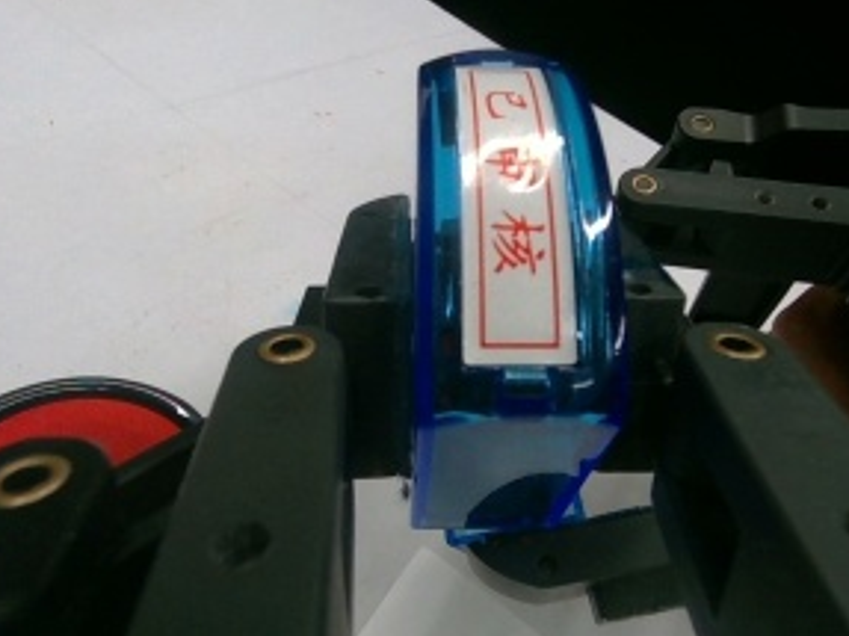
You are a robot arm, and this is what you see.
What's the range from the camera to the white label?
Answer:
Approximately 8 centimetres.
